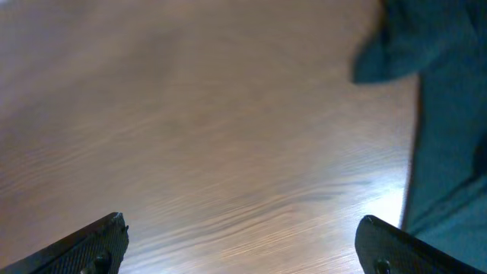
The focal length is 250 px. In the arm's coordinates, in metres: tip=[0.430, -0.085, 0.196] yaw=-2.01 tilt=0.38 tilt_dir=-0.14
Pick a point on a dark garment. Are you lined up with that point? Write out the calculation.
Dark garment: pixel (428, 42)
Going straight down, the gripper lands at: (263, 153)
Error right in the image ~ 0.174 m
Error up in the image ~ 0.124 m
Image right, in the arm's axes = (cos(yaw), sin(yaw)) = (cos(-2.01), sin(-2.01)) = (-0.425, -0.905)
Image up, in the arm's axes = (-sin(yaw), cos(yaw)) = (0.905, -0.425)
Move = error right * image right + error up * image up = 0.174 * (-0.425, -0.905) + 0.124 * (0.905, -0.425) = (0.038, -0.210) m
Target = tip + move = (0.430, -0.085) + (0.038, -0.210) = (0.468, -0.295) m
Distance to move = sqrt(0.038**2 + (-0.210)**2) = 0.213 m
Lined up (within 0.02 m)? 0.213 >= 0.02, so no
